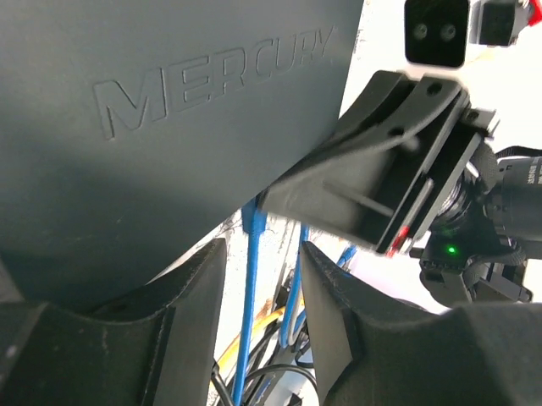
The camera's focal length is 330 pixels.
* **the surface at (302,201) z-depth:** 16.7 centimetres
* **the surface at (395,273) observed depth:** 76.3 centimetres
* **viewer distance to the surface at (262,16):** 9.4 centimetres
